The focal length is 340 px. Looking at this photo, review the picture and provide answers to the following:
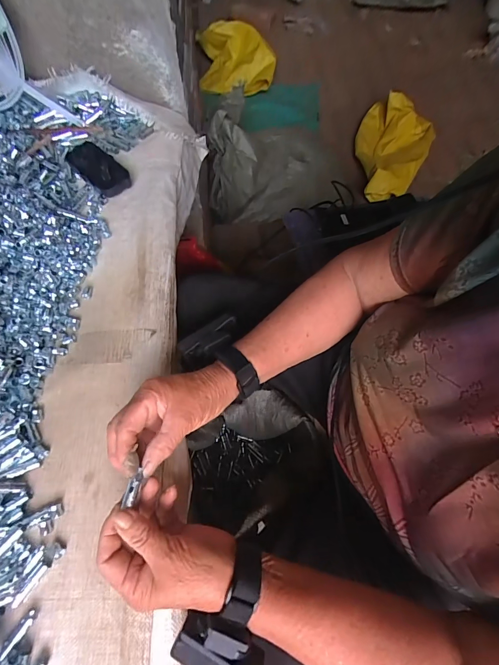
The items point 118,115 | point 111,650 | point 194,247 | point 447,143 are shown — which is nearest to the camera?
point 111,650

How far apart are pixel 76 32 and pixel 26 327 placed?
44.2 cm

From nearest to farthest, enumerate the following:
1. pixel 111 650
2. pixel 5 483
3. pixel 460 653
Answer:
pixel 460 653 < pixel 111 650 < pixel 5 483

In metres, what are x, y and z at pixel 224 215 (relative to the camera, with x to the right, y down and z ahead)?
(-0.088, -0.413, 1.188)

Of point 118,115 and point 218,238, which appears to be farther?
point 218,238

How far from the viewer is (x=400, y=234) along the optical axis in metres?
0.32

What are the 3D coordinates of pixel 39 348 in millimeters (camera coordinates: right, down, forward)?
(-253, 20, 406)

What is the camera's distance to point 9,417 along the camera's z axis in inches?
14.32

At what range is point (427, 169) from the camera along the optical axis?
137.1 cm

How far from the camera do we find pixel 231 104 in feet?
3.64

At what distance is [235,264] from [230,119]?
603 mm

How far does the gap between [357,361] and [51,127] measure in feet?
1.92

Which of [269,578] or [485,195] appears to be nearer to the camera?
[485,195]

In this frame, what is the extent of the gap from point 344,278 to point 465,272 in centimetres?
14.1

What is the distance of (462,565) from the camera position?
26.3 centimetres

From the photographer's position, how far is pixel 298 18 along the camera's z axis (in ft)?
5.96

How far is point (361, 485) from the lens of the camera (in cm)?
38.9

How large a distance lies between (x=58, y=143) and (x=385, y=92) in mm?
2026

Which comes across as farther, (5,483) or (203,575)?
(5,483)

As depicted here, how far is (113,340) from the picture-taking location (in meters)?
0.42

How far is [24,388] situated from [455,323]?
438 mm

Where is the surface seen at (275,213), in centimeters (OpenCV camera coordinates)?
(9.4, -43.2, 122.1)

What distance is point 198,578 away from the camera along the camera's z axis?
0.26 meters
